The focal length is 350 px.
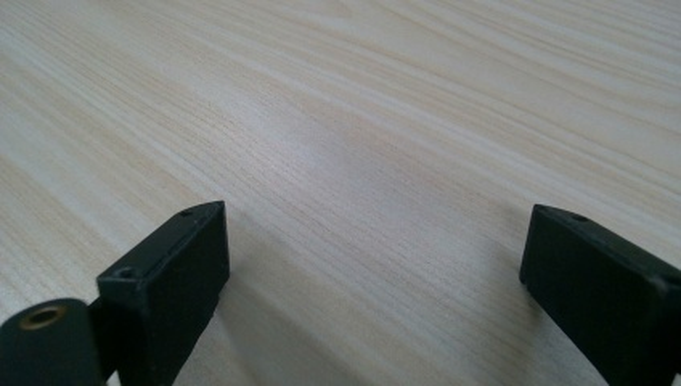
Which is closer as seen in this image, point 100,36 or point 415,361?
point 415,361

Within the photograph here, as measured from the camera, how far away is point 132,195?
0.11 metres

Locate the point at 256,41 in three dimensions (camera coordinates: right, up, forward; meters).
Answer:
(-0.036, 0.065, 0.149)

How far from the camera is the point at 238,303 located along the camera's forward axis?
9.8 centimetres

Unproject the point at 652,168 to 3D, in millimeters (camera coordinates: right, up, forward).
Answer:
(107, 8, 119)

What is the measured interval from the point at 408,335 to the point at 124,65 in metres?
0.15

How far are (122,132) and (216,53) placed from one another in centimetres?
4.9

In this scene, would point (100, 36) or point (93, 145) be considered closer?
point (93, 145)

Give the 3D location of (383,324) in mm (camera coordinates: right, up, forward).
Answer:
(12, -36, 96)

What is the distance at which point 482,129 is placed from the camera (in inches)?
4.99

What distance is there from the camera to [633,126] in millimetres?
127

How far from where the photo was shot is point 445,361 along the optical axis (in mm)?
91

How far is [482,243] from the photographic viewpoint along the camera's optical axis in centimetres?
10.7

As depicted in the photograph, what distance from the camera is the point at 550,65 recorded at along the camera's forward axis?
143 mm

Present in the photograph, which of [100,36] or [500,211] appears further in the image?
[100,36]

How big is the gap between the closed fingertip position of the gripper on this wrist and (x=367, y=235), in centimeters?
0.8

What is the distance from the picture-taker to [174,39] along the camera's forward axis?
0.15 m

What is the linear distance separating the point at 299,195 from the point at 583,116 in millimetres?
110

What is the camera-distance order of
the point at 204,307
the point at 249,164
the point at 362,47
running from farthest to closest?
1. the point at 362,47
2. the point at 249,164
3. the point at 204,307

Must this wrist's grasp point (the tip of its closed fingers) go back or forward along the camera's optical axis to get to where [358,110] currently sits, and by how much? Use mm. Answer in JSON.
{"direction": "forward", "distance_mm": 19}

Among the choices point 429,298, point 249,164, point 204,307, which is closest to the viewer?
point 204,307

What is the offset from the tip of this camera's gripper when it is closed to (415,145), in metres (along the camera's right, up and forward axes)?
(0.018, 0.023, 0.011)

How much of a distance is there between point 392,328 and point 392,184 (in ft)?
0.15

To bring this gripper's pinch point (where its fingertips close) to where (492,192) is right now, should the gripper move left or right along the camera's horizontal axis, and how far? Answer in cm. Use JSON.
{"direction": "right", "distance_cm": 4.1}

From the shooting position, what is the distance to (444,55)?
0.476 ft

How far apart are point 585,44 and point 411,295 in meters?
0.14

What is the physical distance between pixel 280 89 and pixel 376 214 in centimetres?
6.4
